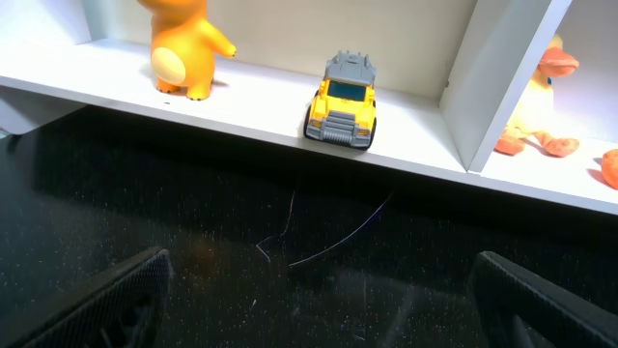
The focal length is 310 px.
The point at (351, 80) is 0.07 m above the shelf.
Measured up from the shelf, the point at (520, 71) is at 0.09 m.
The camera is 0.15 m above the shelf.
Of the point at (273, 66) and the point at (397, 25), the point at (397, 25) is higher.
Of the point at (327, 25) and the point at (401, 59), the point at (327, 25) is higher.
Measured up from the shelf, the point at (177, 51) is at 0.05 m.
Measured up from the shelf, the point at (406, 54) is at 0.05 m.
